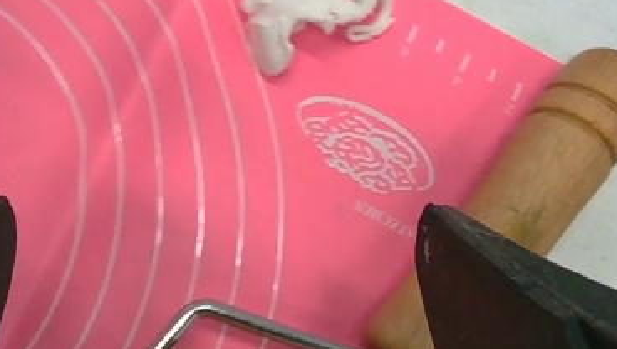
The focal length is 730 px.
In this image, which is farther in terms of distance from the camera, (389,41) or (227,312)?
(389,41)

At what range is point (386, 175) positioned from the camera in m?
0.229

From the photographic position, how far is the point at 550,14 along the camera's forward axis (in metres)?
0.252

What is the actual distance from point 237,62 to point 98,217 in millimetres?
64

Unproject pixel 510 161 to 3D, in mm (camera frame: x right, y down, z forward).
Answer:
(57, -4, 214)

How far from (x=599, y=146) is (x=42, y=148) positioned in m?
0.160

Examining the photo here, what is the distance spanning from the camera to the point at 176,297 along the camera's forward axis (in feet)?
0.686

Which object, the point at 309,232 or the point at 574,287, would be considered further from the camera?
the point at 309,232

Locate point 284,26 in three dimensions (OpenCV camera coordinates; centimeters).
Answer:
(-0.7, -4.3, 21.1)

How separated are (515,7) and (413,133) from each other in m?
0.059

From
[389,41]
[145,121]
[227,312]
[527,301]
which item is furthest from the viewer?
[389,41]

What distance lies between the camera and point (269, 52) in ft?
0.708

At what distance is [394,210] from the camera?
0.227m

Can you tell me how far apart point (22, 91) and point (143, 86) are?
3.6cm

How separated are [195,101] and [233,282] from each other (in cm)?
5.5

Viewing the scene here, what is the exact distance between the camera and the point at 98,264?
0.675 feet

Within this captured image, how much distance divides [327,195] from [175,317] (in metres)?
0.062

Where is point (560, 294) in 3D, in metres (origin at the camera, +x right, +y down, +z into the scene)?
(0.032, 0.015, 0.100)

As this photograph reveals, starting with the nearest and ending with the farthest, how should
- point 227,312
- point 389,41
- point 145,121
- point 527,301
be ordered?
point 527,301, point 227,312, point 145,121, point 389,41

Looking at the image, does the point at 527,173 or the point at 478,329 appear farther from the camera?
the point at 527,173

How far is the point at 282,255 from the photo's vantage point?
0.714ft

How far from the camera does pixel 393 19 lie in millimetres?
239

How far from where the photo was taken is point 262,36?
215mm
